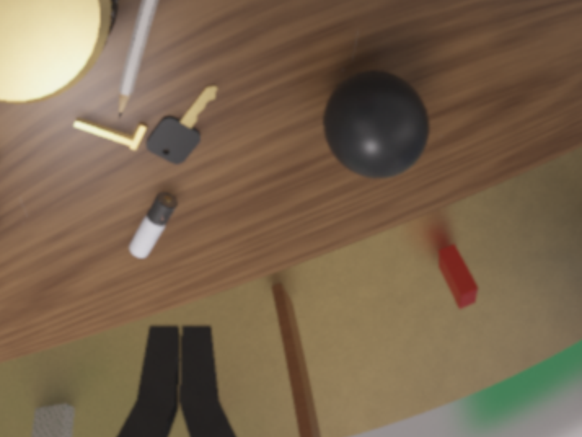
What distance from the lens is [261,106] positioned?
8.48 inches

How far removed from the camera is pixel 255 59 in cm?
19.5

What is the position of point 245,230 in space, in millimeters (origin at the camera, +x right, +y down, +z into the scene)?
(-32, 9, 279)

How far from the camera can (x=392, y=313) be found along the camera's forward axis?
81.50 inches

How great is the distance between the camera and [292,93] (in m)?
0.21

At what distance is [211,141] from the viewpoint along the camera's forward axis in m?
0.22

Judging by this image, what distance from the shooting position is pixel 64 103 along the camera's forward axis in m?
0.18

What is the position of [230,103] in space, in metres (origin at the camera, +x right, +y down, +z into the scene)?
(-0.031, -0.063, 0.209)

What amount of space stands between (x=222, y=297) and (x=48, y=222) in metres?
1.47

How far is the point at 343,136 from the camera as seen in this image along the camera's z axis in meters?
0.19

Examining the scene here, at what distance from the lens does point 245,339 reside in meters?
1.95

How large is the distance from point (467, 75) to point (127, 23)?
0.651 feet
